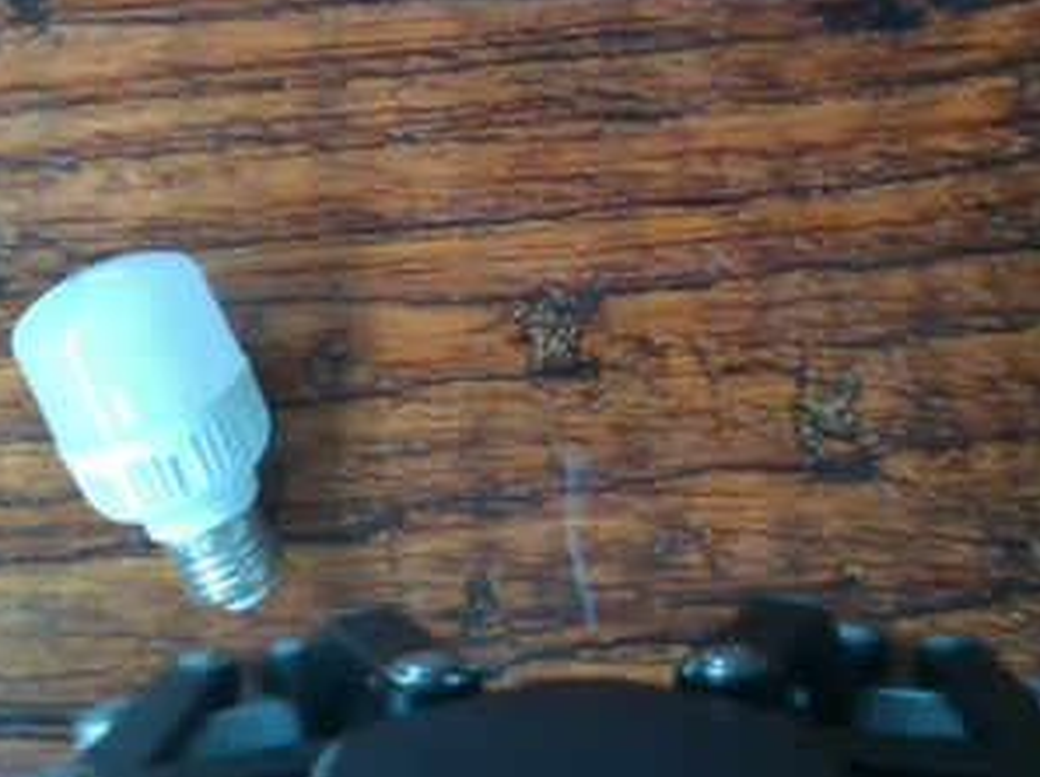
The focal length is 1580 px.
What's the camera depth reading for the light bulb located at (127, 355)?
38.1 centimetres from the camera.

What's the actual width across the light bulb located at (127, 355)?
Somewhere near 4.9 centimetres.

Along its longest axis, how long is the light bulb located at (127, 355)?
Best guess, 9.7 centimetres.

